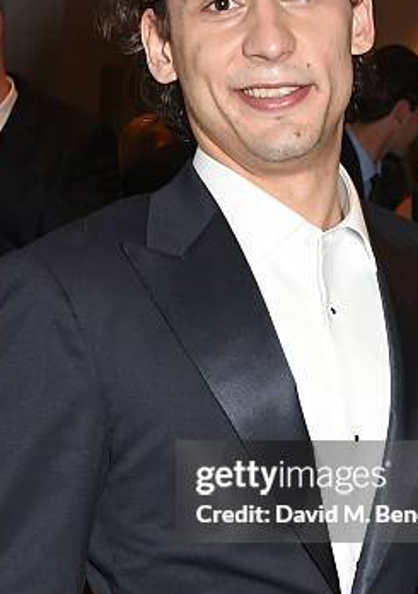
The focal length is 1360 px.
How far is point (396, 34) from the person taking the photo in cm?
1337

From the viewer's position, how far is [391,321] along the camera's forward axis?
1515 millimetres

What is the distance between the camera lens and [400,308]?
1518 millimetres

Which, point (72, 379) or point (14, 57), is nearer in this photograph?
point (72, 379)

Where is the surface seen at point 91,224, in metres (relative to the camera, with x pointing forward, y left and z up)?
(1.45, 0.13, 0.08)

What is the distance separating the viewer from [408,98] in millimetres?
3992

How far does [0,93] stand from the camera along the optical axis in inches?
125

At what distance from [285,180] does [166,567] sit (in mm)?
441

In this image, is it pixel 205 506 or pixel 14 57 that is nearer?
pixel 205 506

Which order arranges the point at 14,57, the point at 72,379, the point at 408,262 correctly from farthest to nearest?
the point at 14,57 > the point at 408,262 > the point at 72,379

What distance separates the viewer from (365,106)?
154 inches

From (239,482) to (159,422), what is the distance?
106 millimetres

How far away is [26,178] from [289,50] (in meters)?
1.55

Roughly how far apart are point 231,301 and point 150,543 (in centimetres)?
26

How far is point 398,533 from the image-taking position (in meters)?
1.46

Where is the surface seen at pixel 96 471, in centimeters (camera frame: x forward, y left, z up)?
(134, 11, -17)

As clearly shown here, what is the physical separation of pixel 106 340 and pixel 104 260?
96 mm

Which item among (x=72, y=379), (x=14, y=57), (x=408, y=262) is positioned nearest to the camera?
(x=72, y=379)

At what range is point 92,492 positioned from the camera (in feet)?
4.39

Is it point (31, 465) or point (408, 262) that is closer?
point (31, 465)

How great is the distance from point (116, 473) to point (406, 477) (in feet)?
1.05

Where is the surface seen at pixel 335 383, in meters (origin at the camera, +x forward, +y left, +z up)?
(1.44, -0.13, -0.09)

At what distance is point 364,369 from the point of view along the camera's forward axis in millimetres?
1482
